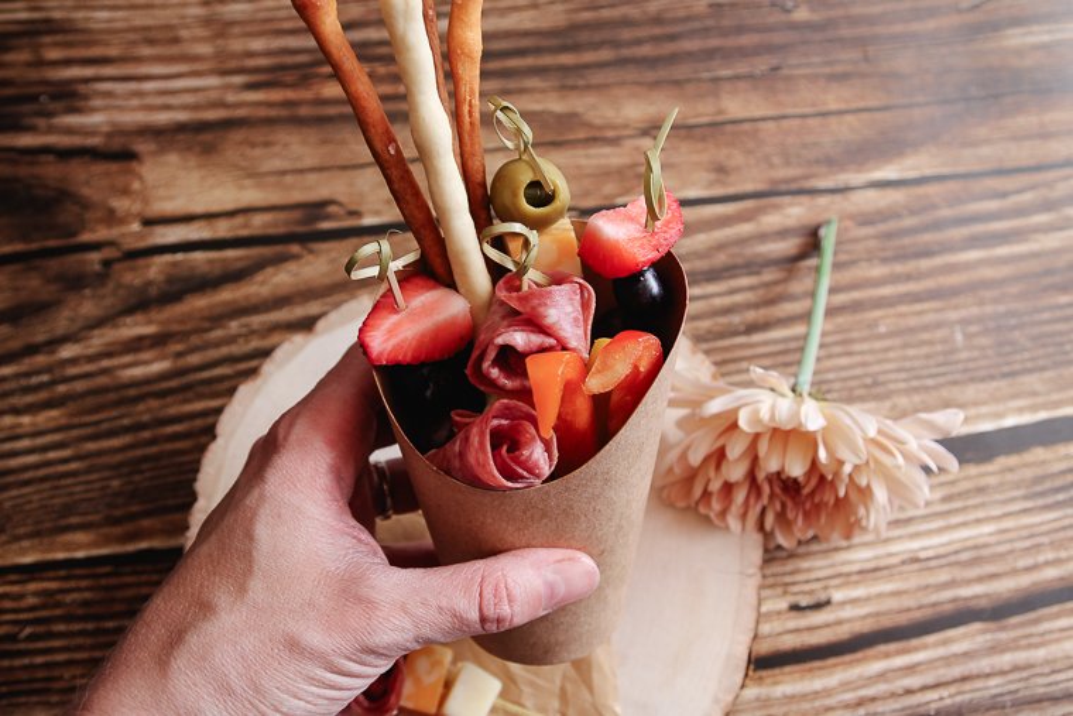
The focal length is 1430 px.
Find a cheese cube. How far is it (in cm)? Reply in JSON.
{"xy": [552, 249], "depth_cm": 40.4}
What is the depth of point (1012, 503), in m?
0.553
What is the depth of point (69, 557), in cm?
54.3
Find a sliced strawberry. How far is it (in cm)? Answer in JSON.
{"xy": [417, 325], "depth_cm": 39.2}
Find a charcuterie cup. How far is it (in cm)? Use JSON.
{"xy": [561, 507], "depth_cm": 40.3}
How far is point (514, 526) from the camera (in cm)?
40.9
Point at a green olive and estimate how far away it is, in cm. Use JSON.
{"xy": [528, 194], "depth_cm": 39.4}
